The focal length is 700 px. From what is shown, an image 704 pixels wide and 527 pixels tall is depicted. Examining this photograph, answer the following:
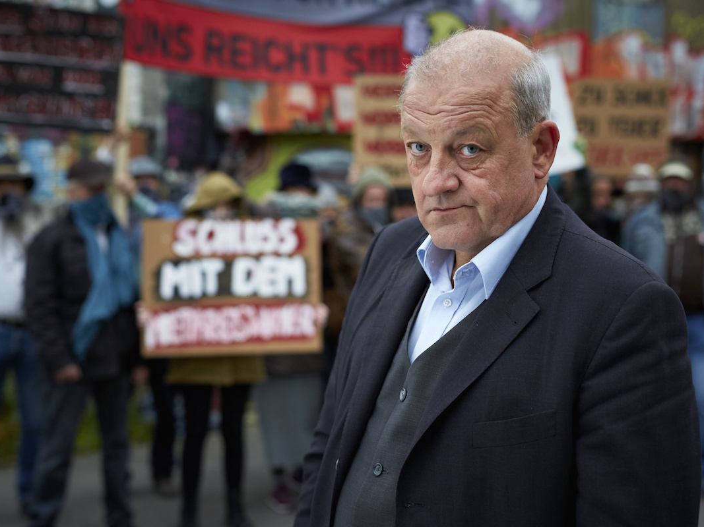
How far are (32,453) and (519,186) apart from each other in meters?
4.34

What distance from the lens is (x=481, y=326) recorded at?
1.46 meters

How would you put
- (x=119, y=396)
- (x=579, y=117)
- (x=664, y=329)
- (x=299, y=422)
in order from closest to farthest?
(x=664, y=329), (x=119, y=396), (x=299, y=422), (x=579, y=117)

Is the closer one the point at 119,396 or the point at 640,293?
the point at 640,293

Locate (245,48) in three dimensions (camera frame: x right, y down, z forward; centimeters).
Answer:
(-71, -143, 468)

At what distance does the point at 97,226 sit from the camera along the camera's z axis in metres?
4.34

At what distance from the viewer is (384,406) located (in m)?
1.64

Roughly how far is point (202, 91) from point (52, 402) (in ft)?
25.1

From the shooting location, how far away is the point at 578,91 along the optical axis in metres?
6.62

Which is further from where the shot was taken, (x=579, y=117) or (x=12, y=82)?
(x=579, y=117)

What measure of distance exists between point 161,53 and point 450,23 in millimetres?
2251

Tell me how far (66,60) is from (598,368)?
4163 millimetres

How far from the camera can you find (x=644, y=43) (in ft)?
41.5

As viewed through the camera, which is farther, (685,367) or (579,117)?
(579,117)

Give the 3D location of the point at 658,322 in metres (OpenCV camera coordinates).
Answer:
(0.57, 0.11, 1.30)

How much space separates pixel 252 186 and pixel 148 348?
785cm

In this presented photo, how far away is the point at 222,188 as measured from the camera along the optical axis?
453cm

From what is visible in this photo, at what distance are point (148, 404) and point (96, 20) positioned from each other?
11.9 ft

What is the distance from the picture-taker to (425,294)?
5.81 feet

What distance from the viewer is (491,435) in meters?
1.35

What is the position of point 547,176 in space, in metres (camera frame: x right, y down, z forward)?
(0.43, -0.19, 1.53)

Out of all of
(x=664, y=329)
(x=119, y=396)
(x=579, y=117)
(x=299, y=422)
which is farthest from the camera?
(x=579, y=117)

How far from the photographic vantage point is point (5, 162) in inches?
183
